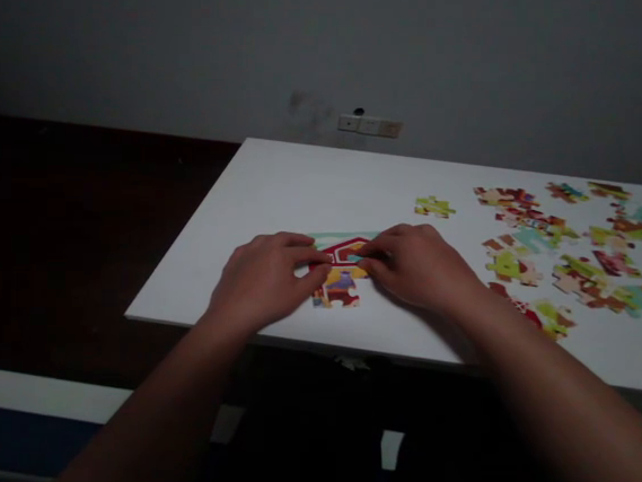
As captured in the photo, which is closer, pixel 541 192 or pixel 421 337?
pixel 421 337

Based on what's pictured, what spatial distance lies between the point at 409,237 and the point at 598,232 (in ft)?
1.111

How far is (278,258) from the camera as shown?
0.349m

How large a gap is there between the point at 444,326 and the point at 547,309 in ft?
0.465

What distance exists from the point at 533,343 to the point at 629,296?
245mm

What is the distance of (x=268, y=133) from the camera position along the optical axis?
4.760ft

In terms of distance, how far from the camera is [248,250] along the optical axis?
39.0cm

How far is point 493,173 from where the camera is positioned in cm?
59.7

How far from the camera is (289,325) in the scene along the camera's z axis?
0.363 meters

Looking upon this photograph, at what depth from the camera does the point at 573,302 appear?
0.413 metres

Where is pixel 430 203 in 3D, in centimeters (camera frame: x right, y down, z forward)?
(16.3, -7.4, 52.4)

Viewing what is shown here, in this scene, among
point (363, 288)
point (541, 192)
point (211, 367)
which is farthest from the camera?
point (541, 192)

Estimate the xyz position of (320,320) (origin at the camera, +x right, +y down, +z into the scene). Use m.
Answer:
(-0.001, 0.111, 0.369)

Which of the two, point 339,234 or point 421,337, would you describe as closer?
point 421,337

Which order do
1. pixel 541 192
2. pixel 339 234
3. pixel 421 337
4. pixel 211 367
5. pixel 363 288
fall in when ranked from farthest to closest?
pixel 541 192 > pixel 339 234 > pixel 363 288 > pixel 421 337 > pixel 211 367

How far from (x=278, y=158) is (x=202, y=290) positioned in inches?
13.18

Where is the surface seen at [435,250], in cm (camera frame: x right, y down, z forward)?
(11.3, 1.2, 35.1)

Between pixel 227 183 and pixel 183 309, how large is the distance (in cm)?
27.0

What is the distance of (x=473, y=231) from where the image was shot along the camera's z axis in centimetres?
48.7

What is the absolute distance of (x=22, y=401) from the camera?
1.750 ft

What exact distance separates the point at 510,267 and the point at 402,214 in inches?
6.48

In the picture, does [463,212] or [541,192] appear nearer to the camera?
[463,212]

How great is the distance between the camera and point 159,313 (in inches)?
14.07
